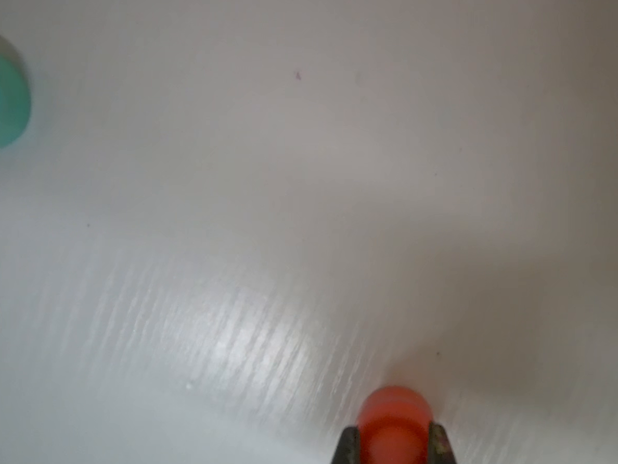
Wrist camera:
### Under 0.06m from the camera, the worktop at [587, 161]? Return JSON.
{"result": false}

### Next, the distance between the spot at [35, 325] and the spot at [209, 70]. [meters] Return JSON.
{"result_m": 0.086}

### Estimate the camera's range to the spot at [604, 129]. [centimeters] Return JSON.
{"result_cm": 8.8}

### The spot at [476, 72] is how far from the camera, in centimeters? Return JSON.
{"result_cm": 9.5}

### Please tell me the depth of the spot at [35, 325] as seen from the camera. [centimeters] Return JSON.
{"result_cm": 12.3}

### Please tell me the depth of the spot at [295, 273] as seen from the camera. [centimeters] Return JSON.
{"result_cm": 10.8}

